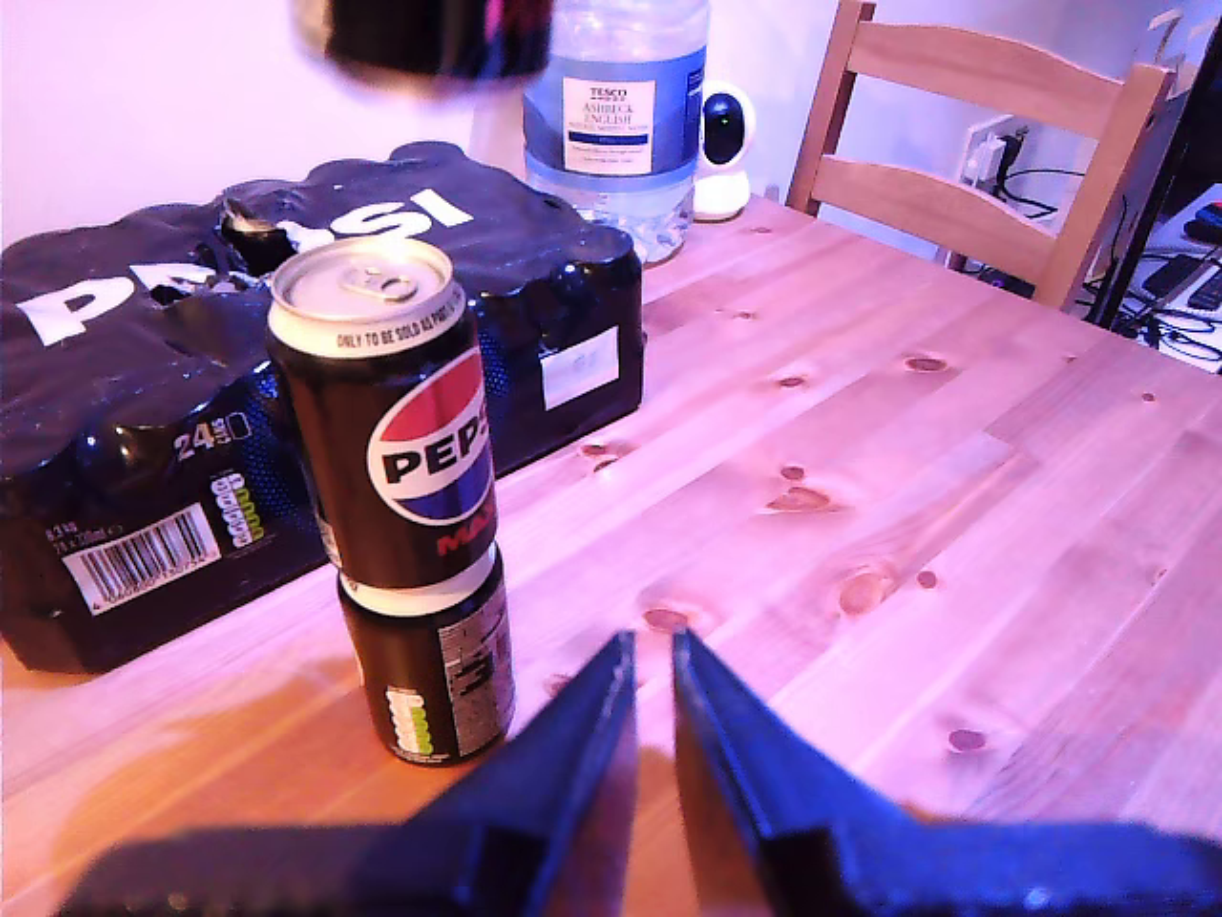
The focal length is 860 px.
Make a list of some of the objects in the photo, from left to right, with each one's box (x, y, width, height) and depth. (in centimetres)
black pepsi multipack: [0, 143, 643, 528], 39.9 cm
black pepsi can: [269, 235, 227, 353], 25.3 cm
black pepsi can: [338, 544, 176, 220], 33.8 cm
large plastic water bottle: [523, 0, 185, 262], 67.9 cm
white security camera: [693, 80, 63, 142], 80.5 cm
wooden chair: [787, 0, 385, 308], 78.1 cm
white power socket: [957, 115, 80, 78], 138.0 cm

